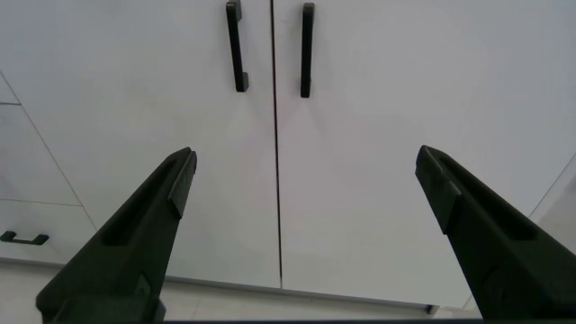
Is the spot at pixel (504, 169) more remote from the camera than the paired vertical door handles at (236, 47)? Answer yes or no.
yes

